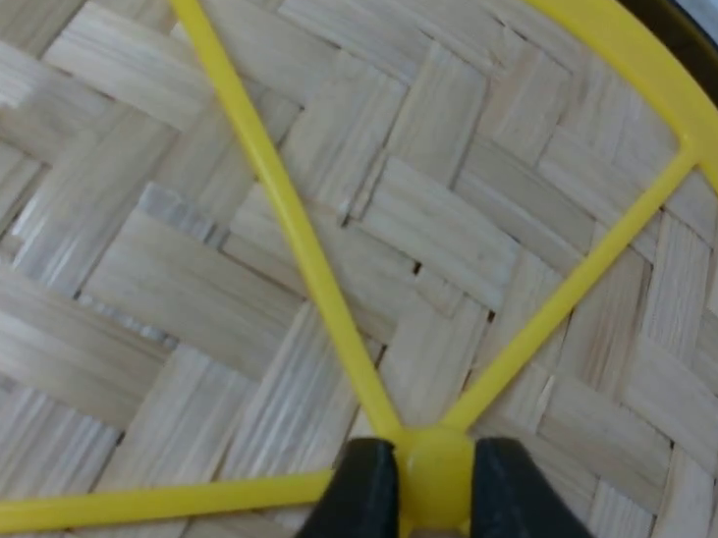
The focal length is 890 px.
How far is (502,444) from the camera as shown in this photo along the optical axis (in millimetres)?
112

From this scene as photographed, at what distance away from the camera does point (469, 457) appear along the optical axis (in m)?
0.122

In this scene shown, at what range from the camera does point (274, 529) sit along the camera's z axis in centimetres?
11.9

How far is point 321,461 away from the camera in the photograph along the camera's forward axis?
0.123 m

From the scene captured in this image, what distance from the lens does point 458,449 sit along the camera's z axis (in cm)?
12.3

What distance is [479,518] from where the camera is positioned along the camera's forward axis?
0.344 feet
